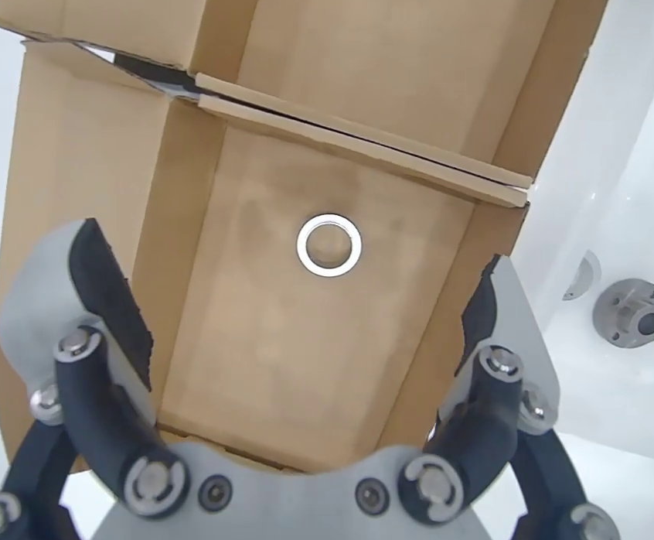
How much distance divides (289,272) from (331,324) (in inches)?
2.21

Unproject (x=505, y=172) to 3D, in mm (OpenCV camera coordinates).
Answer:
(102, -55, 215)

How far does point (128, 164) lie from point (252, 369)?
0.199 metres

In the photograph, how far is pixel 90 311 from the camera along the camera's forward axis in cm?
8.2

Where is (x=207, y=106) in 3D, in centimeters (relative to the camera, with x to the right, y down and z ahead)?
(-7.2, -9.8, 21.0)

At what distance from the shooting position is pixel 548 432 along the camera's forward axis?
0.085 meters

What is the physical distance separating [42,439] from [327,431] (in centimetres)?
30.0

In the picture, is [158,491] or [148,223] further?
[148,223]

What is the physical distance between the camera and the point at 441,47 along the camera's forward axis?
0.255 m

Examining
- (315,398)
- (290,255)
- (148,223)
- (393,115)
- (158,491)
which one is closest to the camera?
(158,491)

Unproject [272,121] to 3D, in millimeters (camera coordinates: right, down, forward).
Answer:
(-32, -88, 211)

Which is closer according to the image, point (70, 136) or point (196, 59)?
point (196, 59)

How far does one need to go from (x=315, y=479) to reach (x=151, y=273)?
0.238 metres

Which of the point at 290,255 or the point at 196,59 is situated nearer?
the point at 196,59

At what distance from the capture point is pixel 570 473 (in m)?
0.079

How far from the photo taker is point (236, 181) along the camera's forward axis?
285mm

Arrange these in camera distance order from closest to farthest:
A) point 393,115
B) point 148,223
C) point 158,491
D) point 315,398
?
point 158,491
point 148,223
point 393,115
point 315,398

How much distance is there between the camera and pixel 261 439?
0.351m

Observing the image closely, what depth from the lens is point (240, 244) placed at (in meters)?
0.300

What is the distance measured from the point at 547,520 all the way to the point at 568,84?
225 mm

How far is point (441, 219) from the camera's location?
0.289 m

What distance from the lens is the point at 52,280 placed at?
0.079 metres

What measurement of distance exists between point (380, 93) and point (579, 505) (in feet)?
0.850
